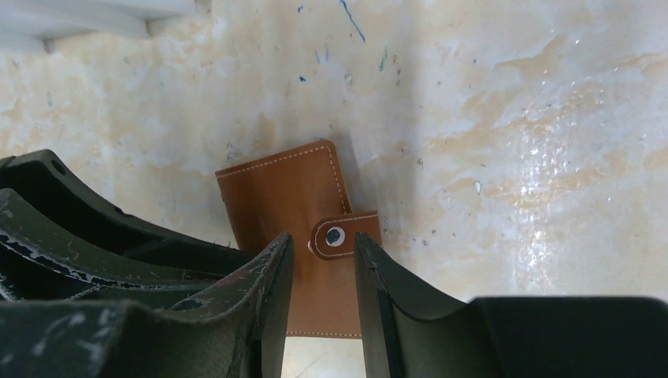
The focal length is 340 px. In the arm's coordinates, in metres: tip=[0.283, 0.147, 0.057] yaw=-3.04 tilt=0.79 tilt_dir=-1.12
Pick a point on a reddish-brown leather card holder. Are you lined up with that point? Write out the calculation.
Reddish-brown leather card holder: pixel (283, 192)
Going straight down, the gripper lands at: (342, 225)
Gap right in the picture ~ -0.034 m
Gap up in the picture ~ 0.014 m
Picture right, in the arm's axes = (cos(yaw), sin(yaw)) = (cos(-3.04), sin(-3.04)) = (-0.995, -0.101)
Picture up, in the arm's axes = (-sin(yaw), cos(yaw)) = (0.101, -0.995)
Move = gap right * picture right + gap up * picture up = -0.034 * (-0.995, -0.101) + 0.014 * (0.101, -0.995) = (0.035, -0.010) m
New position = tip + move = (0.283, 0.147) + (0.035, -0.010) = (0.318, 0.137) m
Length of the move = sqrt(0.035**2 + (-0.010)**2) = 0.036 m
Lined up (within 0.02 m)? 0.036 >= 0.02, so no
